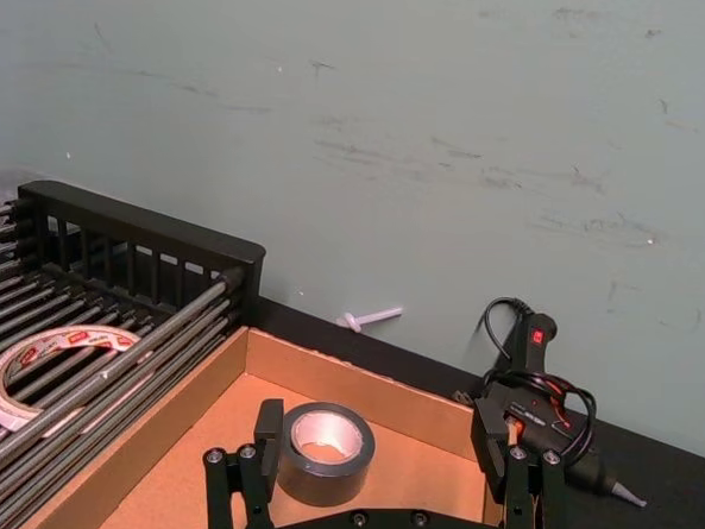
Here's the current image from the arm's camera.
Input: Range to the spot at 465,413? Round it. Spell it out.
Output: Thirty-one centimetres.
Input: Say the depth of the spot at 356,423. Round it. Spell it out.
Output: Thirty centimetres.
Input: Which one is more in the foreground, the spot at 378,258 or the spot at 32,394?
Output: The spot at 32,394.
